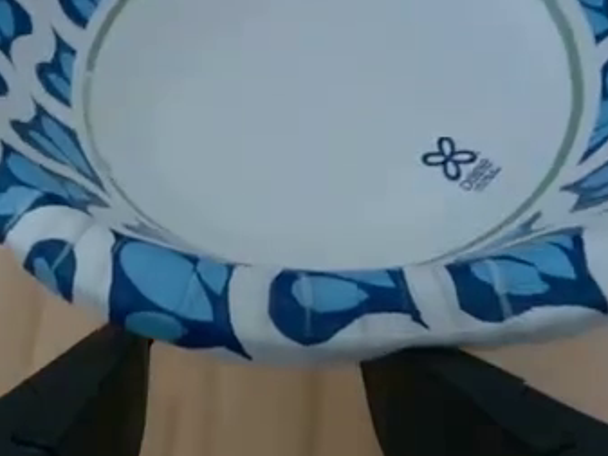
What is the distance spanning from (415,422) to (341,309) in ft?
0.065

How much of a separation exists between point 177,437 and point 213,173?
9.0cm

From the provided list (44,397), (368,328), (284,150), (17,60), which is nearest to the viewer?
(44,397)

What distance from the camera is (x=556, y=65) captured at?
0.140 metres

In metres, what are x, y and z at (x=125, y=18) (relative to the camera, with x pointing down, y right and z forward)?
(-0.051, -0.044, 0.138)

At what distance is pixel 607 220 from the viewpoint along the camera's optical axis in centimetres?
9.6

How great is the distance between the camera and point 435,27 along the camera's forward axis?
0.480ft

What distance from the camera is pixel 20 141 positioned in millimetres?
106

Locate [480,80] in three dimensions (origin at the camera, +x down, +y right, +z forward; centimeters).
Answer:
(-3.4, 4.0, 14.2)

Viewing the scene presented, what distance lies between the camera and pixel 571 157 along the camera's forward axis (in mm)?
132

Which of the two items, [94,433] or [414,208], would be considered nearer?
[94,433]

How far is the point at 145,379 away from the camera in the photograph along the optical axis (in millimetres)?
92

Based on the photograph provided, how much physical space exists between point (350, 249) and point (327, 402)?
7.1cm

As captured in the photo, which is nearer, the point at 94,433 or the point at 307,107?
the point at 94,433

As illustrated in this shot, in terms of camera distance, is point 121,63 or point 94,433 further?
point 121,63

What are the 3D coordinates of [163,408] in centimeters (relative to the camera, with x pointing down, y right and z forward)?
(5.6, -4.4, 17.7)

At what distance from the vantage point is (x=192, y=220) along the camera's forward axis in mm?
126

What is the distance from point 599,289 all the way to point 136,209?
8.5 cm

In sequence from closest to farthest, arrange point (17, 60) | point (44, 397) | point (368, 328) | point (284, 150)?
point (44, 397) → point (368, 328) → point (17, 60) → point (284, 150)

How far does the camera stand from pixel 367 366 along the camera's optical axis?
104 mm

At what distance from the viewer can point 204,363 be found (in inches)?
7.12

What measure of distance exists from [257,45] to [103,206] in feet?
0.189

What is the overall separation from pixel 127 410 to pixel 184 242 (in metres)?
0.049
